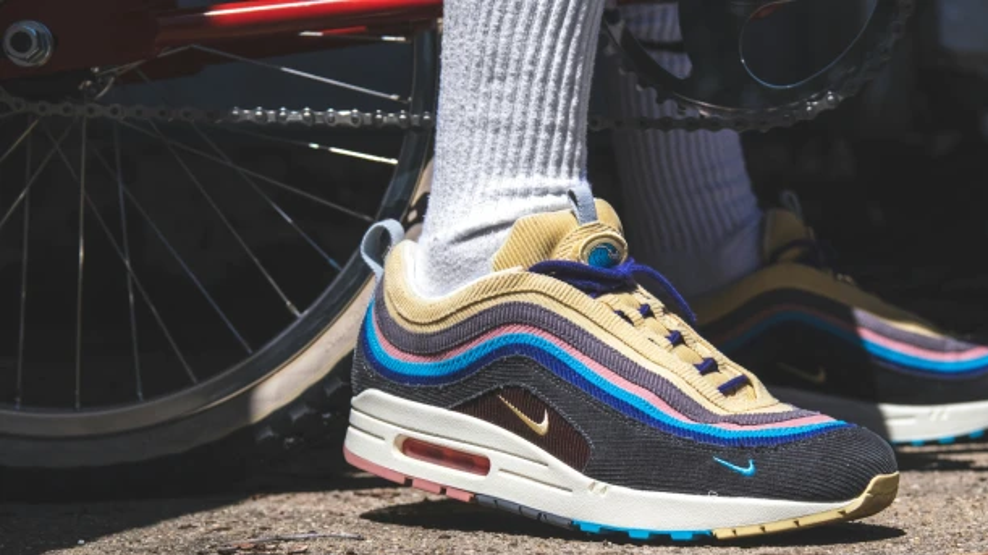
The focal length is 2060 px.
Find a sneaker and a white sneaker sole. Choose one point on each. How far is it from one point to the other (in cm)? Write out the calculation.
Sneaker: pixel (592, 400), depth ≈ 106.5 cm
White sneaker sole: pixel (561, 482), depth ≈ 106.9 cm
Offset in the image plane ≈ 4.6 cm
Depth offset = 106.9 − 106.5 = 0.4 cm
Distance = √(offset in the image plane² + depth offset²) = √(4.6² + 0.4²) = 4.6 cm
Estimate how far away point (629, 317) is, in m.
1.083
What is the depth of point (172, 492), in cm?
125.2
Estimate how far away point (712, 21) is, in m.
1.267
